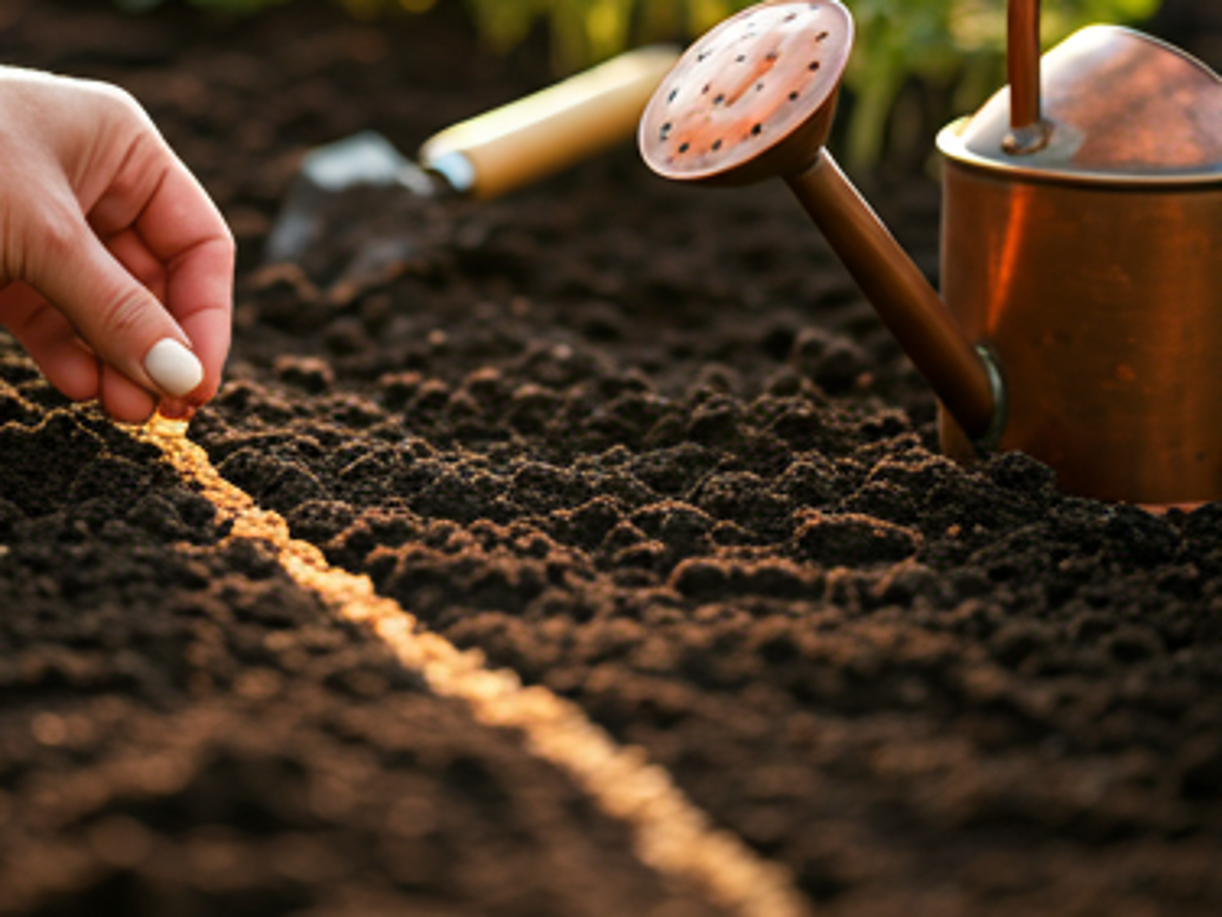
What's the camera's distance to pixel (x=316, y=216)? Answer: approximately 45.6 inches
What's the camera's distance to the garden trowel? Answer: approximately 44.3 inches
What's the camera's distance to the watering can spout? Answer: approximately 31.9 inches
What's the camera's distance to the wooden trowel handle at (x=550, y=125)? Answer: approximately 45.0 inches
